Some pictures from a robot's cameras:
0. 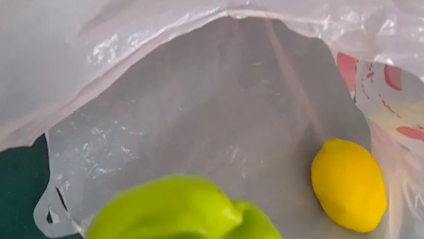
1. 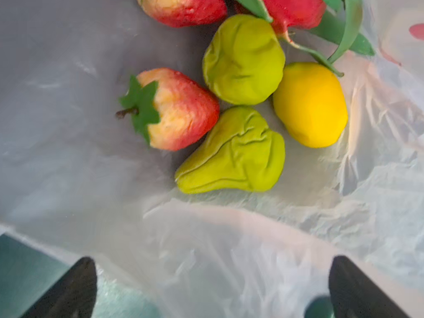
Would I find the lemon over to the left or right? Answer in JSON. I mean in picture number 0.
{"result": "right"}
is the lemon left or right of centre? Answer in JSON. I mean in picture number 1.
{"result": "right"}
